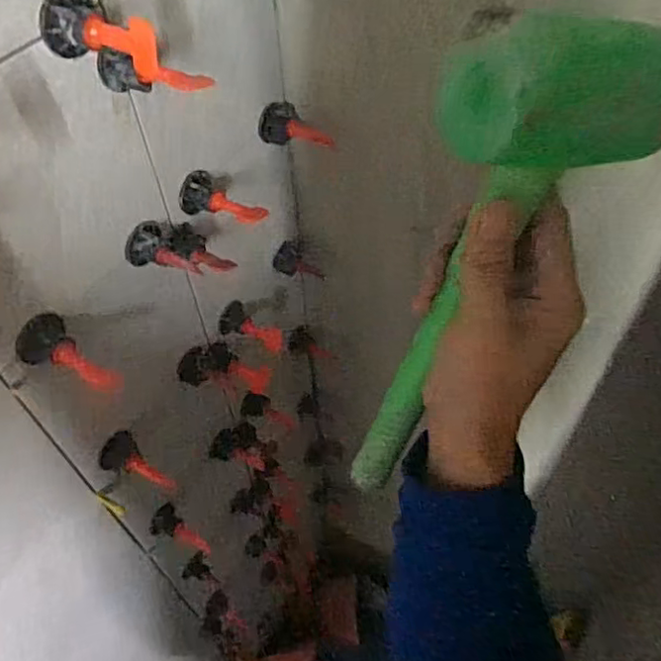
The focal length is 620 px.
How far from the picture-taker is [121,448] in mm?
494

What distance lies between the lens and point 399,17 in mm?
398

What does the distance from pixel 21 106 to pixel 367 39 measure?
9.40 inches

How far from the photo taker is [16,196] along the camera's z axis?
0.320m

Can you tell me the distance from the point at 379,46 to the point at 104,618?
1.833ft

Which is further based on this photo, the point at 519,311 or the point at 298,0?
the point at 298,0

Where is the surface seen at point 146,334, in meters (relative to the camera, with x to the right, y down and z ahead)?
(-0.139, 0.003, 0.470)

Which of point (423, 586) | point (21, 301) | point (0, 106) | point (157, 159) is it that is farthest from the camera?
point (423, 586)

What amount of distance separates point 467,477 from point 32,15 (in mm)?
316

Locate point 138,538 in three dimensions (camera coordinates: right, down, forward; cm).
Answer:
(-18.0, 19.4, 58.6)

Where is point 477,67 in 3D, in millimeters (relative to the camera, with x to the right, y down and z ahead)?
(58, -103, 237)

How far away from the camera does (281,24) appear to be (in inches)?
17.87

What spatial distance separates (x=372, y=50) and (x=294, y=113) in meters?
0.104

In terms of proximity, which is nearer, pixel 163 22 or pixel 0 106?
pixel 0 106

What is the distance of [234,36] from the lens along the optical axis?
1.364 feet

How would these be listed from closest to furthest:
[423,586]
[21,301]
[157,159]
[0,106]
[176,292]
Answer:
[0,106] → [21,301] → [157,159] → [176,292] → [423,586]

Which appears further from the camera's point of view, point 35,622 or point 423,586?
point 423,586

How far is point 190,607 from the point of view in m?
0.767

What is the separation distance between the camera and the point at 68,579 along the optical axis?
20.28 inches

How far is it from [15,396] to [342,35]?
328 mm

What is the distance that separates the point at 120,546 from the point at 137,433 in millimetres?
132

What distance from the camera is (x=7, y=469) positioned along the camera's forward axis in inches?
15.58

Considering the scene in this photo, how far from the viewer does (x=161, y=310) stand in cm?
47.7
